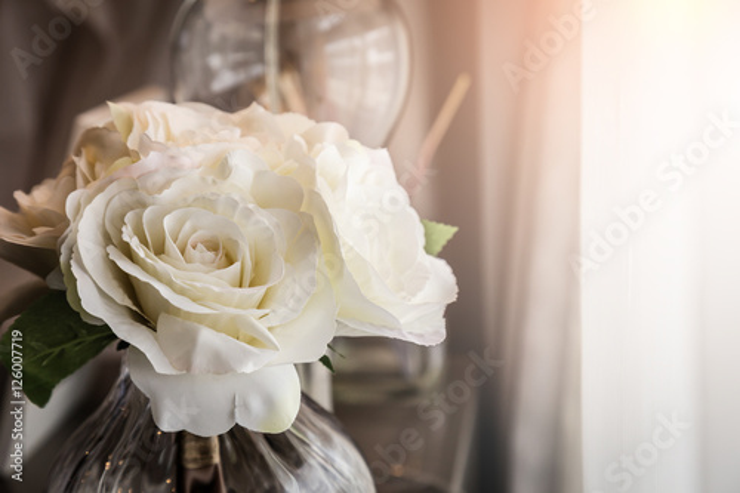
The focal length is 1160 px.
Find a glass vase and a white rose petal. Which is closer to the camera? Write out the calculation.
Glass vase: pixel (200, 458), depth ≈ 43.6 cm
White rose petal: pixel (219, 398), depth ≈ 39.1 cm
Comparison: 39.1 < 43.6
Closer: white rose petal
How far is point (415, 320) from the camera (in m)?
0.423
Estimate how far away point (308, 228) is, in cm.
39.5
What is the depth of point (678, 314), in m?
0.583
